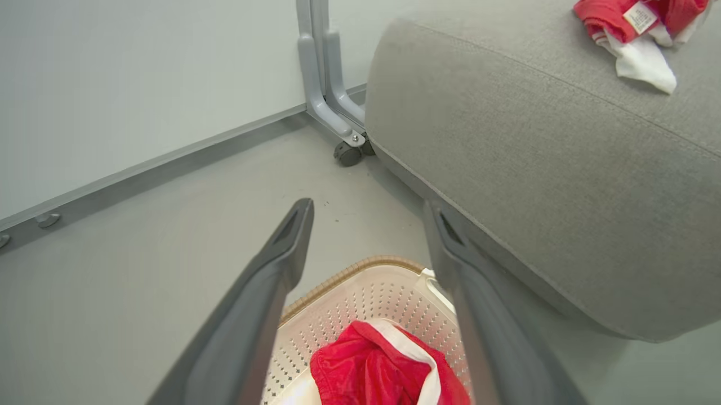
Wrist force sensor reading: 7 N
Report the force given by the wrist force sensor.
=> The wrist force sensor reads 7 N.
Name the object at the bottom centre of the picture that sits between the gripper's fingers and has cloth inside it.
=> It is a plastic basket.
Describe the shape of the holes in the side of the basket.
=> The holes in the basket are small and round.
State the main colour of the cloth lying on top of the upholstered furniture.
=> The cloth is mainly red, with some white.
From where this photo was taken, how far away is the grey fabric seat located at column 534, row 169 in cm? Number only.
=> 31.1
